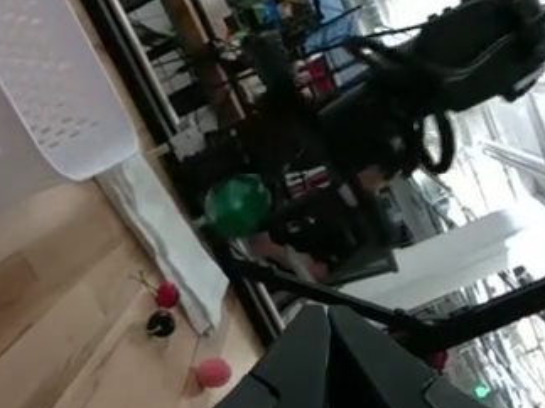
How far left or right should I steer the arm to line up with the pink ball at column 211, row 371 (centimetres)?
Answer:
left 8.2 cm
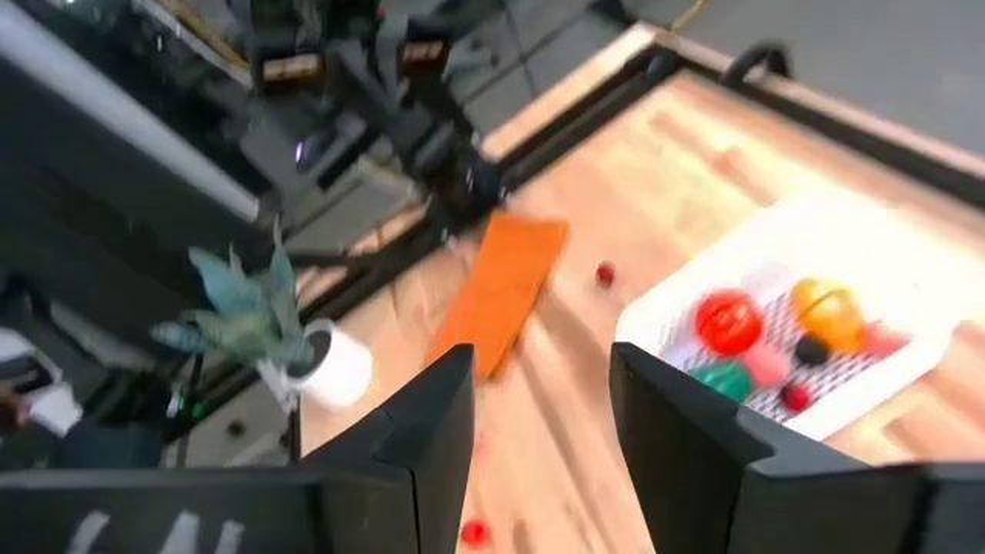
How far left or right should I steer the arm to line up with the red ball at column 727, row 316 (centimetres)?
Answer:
right 17.5 cm
